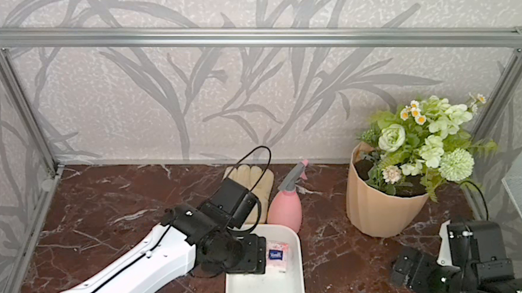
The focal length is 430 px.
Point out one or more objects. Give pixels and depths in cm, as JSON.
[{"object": "terracotta pot with flowers", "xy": [407, 154], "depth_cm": 87.5}, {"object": "pink spray bottle", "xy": [285, 205], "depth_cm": 98.9}]
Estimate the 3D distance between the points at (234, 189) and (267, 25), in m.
0.488
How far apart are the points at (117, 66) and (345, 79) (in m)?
0.557
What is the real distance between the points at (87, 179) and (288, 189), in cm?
57.8
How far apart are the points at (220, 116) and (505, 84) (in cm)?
70.4
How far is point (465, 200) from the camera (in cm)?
115.4
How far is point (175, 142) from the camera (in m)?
1.222
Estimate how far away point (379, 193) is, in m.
0.930
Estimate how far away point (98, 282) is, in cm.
49.6
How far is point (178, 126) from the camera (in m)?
1.179
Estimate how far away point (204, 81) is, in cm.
107.7
